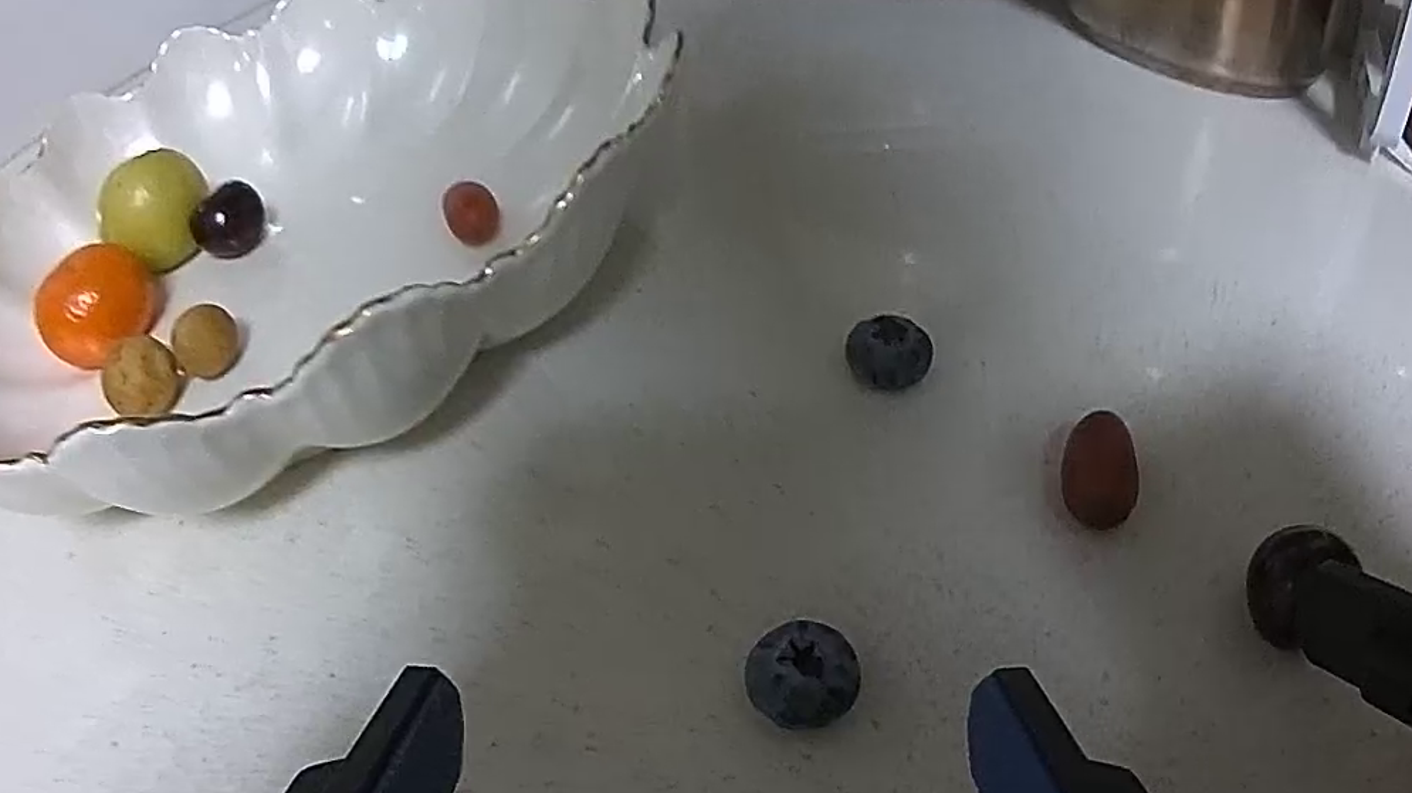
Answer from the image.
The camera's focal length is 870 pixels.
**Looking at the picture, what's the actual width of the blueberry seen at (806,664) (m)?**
0.022

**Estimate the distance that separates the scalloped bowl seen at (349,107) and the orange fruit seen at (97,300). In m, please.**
0.144

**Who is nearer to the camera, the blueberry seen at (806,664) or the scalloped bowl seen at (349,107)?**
blueberry

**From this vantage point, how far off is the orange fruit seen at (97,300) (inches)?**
9.3

